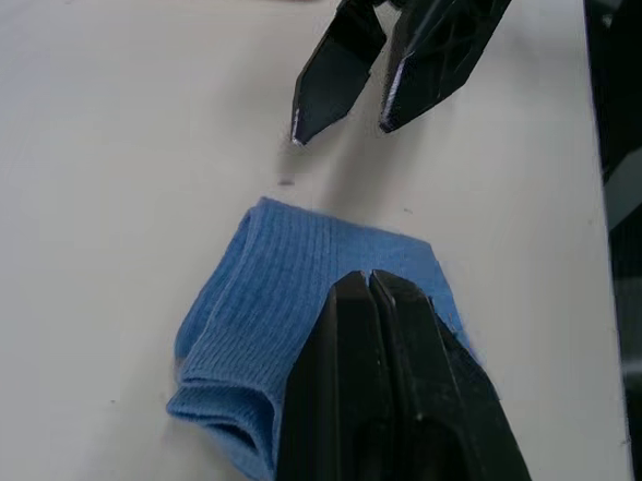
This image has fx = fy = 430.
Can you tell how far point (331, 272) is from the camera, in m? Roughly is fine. Approx. 0.15 m.
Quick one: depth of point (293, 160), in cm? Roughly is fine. Approx. 23 cm.
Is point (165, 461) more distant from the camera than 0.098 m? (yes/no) Yes.
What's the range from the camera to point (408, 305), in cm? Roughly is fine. Approx. 7 cm.
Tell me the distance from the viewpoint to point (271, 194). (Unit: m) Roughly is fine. Approx. 0.21 m.
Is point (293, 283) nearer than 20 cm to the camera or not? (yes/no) Yes.
